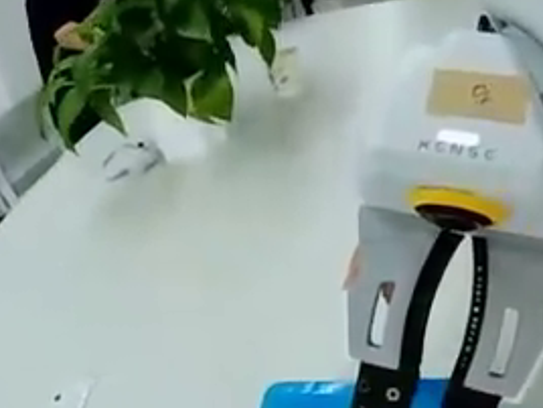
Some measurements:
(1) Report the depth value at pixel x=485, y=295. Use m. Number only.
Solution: 0.140
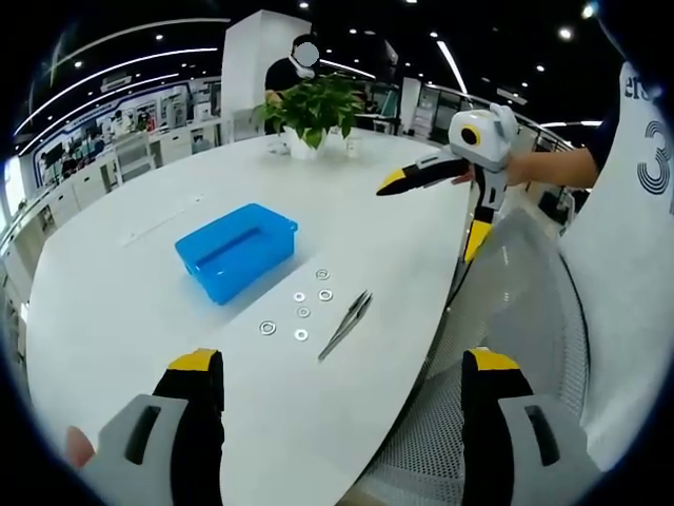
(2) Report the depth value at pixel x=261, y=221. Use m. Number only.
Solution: 0.380
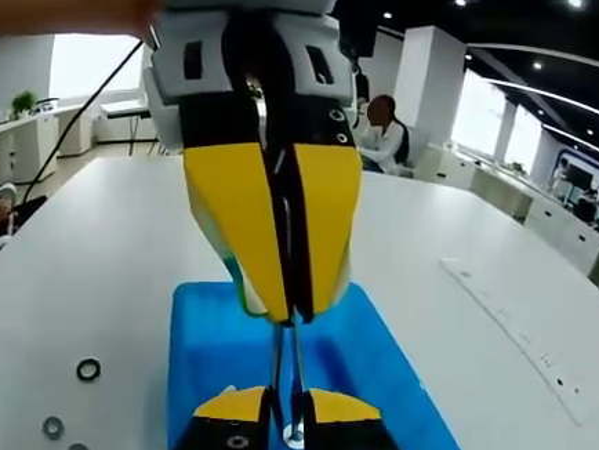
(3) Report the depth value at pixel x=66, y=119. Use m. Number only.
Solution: 2.751
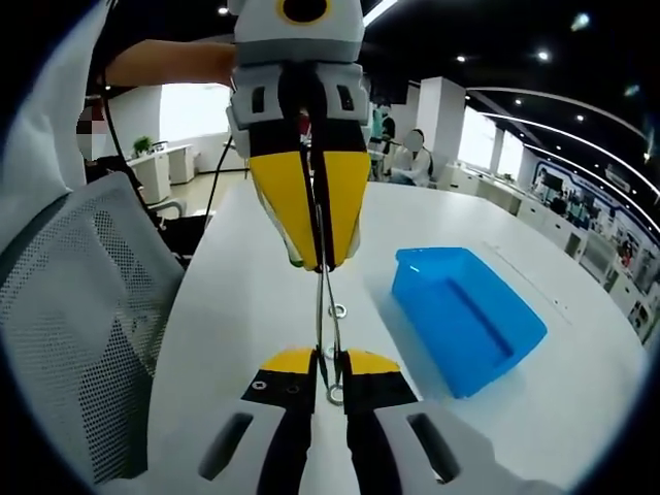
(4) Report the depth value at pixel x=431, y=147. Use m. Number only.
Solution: 3.502
